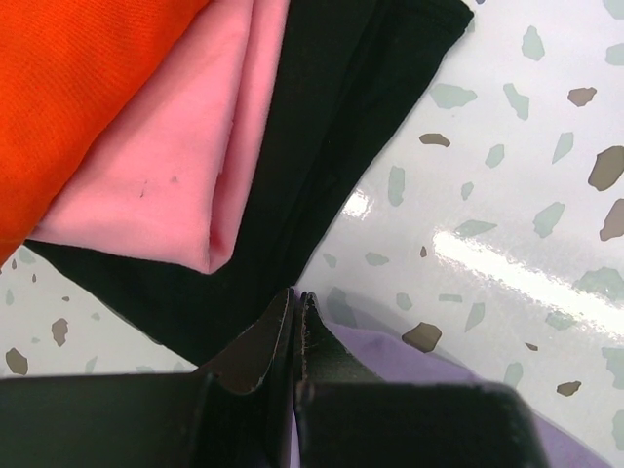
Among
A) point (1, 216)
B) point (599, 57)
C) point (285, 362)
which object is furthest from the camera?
point (599, 57)

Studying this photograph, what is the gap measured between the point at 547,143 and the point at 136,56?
17.4 centimetres

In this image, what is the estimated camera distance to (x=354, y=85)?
0.165 meters

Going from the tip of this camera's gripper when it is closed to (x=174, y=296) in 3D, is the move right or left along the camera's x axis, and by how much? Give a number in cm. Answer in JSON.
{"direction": "left", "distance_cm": 5.6}

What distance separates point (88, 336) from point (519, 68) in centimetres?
27.3

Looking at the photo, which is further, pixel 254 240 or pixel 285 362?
pixel 254 240

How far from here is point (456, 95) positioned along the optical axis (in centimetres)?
17.9

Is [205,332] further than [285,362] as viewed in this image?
Yes

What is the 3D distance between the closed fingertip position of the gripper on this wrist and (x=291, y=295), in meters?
0.010

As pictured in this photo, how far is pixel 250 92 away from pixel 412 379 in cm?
14.6

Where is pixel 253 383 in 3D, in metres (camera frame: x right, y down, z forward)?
(-0.011, 0.026, 0.067)

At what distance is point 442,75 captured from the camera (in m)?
0.180

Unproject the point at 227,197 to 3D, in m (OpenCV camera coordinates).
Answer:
(-0.036, -0.016, 0.149)

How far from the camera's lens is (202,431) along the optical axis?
3.6cm

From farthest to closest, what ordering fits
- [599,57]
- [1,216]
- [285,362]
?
[599,57], [1,216], [285,362]

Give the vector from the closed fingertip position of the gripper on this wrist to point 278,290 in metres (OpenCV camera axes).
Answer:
(-0.012, 0.002, 0.040)

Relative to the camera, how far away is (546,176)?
0.560 ft

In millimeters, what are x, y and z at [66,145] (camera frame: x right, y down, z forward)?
(-89, -32, 133)

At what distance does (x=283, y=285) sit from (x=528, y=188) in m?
0.124

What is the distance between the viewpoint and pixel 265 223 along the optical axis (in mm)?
163

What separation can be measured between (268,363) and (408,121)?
5.63 inches

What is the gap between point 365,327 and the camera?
18.9cm

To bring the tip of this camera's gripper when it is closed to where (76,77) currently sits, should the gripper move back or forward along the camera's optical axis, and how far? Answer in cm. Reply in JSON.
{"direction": "back", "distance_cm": 2.2}

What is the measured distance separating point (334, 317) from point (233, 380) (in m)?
0.127

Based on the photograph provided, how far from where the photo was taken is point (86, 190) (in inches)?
5.71

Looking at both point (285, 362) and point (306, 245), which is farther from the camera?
point (306, 245)

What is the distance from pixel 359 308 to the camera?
0.190 meters
